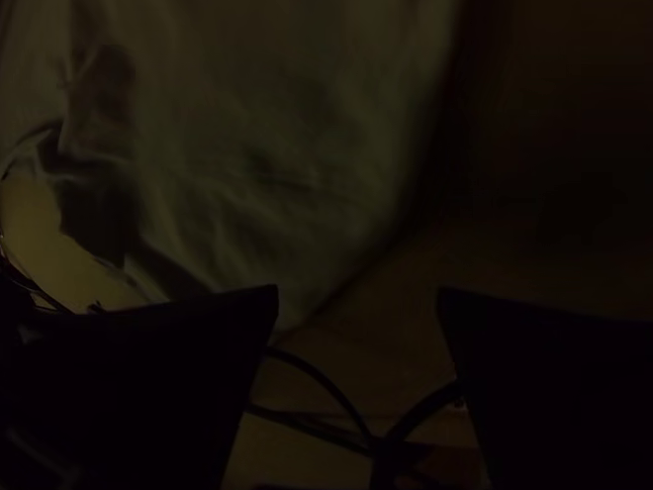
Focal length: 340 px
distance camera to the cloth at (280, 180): 5.2 inches
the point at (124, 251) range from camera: 7.3 inches
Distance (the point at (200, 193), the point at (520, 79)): 5.5 inches
